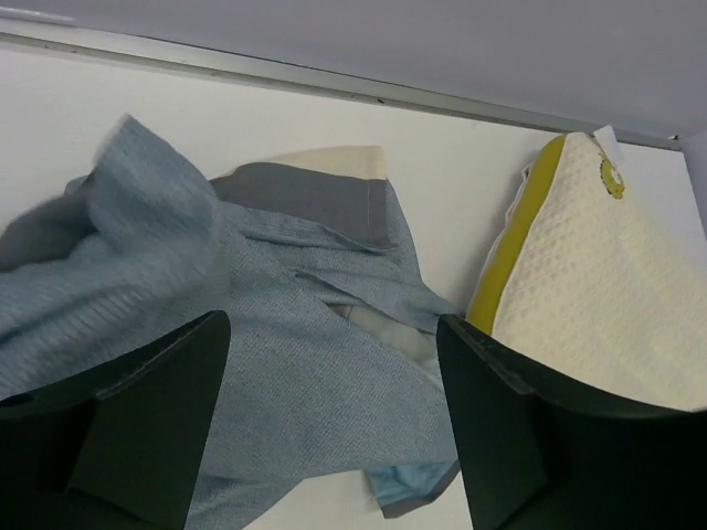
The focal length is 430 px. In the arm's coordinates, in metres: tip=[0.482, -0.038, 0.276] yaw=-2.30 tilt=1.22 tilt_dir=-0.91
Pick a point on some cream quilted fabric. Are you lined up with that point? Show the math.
Cream quilted fabric: pixel (604, 304)
Spot straight below the gripper: (214, 357)
Offset right in the picture ≈ 0.382 m
Offset up in the picture ≈ 0.063 m
Picture right, in the arm's axes = (cos(yaw), sin(yaw)) = (cos(-2.30), sin(-2.30)) = (-0.666, -0.746)
Picture up, in the arm's axes = (-sin(yaw), cos(yaw)) = (0.746, -0.666)
Move = offset right * picture right + offset up * picture up = 0.382 * (-0.666, -0.746) + 0.063 * (0.746, -0.666) = (-0.207, -0.327) m
Goal = tip + move = (0.482, -0.038) + (-0.207, -0.327) = (0.275, -0.365) m
Length of the move = sqrt((-0.207)^2 + (-0.327)^2) = 0.387 m
Lined up (within 0.02 m)? 0.387 >= 0.02, so no
